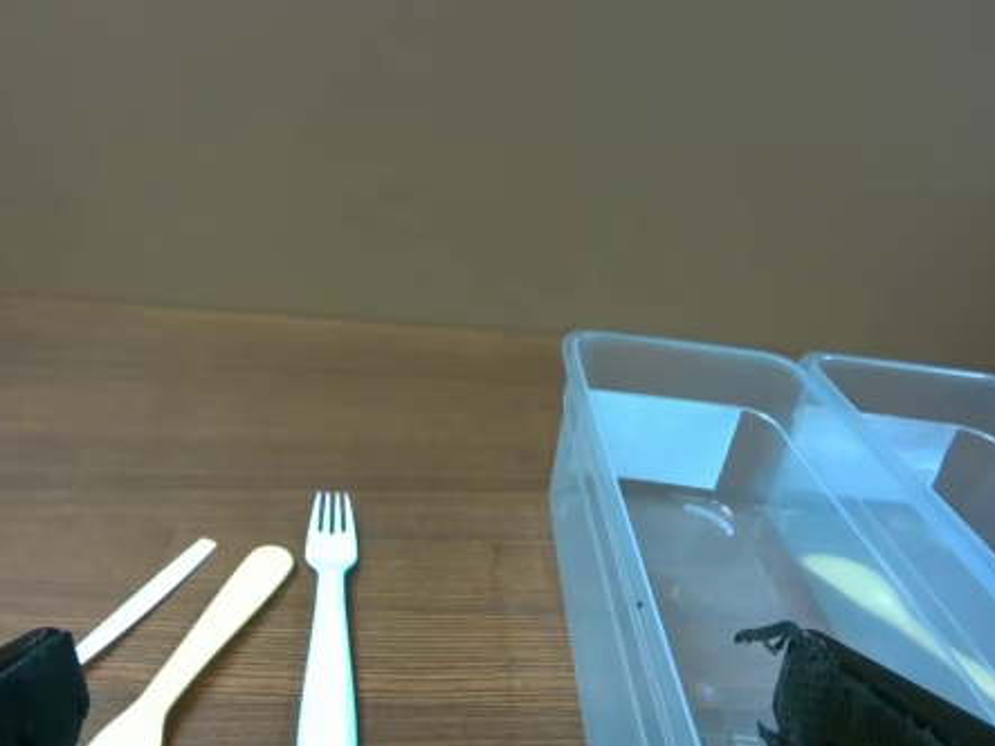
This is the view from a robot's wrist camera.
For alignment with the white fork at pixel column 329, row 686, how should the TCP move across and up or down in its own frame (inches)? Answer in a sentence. To point right at the white fork at pixel column 329, row 686, I need to shift 2 inches left and 6 inches down.
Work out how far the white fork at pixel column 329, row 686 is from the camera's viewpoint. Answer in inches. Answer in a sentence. By my estimate, the white fork at pixel column 329, row 686 is 11 inches from the camera.
